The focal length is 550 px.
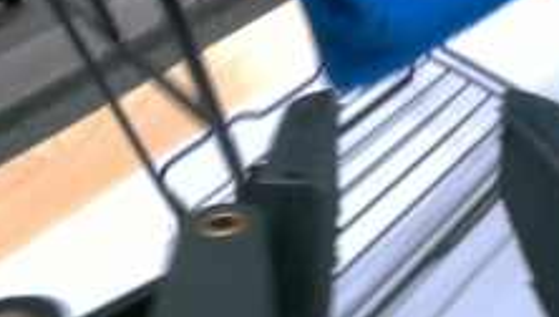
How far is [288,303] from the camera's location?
0.085 m

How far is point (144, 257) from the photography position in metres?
0.339

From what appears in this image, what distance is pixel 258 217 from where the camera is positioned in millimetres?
74

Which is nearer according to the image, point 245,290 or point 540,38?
point 245,290

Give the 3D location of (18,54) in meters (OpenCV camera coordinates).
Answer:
(-0.651, -0.270, 1.465)

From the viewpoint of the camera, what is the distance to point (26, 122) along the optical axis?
1311mm

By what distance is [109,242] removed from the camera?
13.76 inches

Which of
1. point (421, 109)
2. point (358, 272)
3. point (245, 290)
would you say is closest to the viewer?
point (245, 290)

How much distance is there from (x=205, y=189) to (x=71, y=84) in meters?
1.119

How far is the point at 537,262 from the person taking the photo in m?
0.081

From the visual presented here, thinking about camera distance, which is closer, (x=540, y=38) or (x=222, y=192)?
(x=222, y=192)

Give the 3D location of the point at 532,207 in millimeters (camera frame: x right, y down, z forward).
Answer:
(39, 8, 81)

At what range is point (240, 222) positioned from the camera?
0.074m

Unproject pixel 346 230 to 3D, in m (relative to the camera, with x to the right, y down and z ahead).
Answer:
(0.041, 0.042, 0.328)

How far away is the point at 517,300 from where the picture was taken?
28.7 cm

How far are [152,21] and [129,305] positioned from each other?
4.945 ft

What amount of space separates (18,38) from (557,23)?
1.427m

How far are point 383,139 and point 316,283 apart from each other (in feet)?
0.966

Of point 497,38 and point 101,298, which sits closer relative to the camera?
point 101,298

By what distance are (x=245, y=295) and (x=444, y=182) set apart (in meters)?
0.300

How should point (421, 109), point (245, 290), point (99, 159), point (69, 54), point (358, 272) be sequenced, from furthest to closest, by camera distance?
point (69, 54)
point (99, 159)
point (421, 109)
point (358, 272)
point (245, 290)

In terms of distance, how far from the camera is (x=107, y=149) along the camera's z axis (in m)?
0.421

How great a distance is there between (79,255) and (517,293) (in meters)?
0.252
